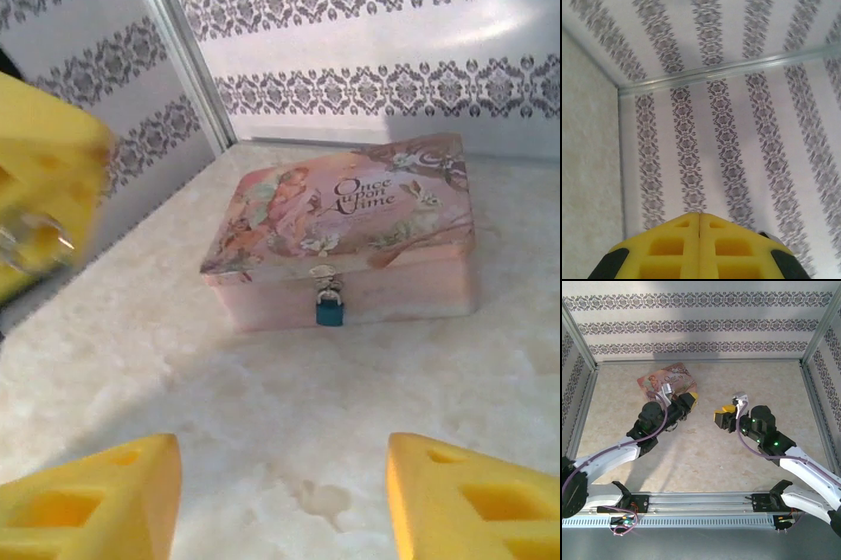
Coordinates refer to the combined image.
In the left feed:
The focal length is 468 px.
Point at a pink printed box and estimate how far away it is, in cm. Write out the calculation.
Position in the image: (375, 217)
Opposite edges: (212, 243), (473, 222)
Span in the image = √((473 − 212)² + (243 − 222)²) = 262 px
Actual span ≈ 24.2 cm
Depth = focal length × actual span ÷ span in the image = 468 × 24.2 ÷ 262 = 43.2 cm
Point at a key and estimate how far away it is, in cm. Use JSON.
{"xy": [26, 241], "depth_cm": 12.7}
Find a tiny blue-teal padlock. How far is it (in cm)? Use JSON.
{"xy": [330, 308], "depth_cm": 41.8}
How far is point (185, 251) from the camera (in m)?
0.640
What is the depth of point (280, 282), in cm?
41.9
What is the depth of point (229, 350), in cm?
47.2
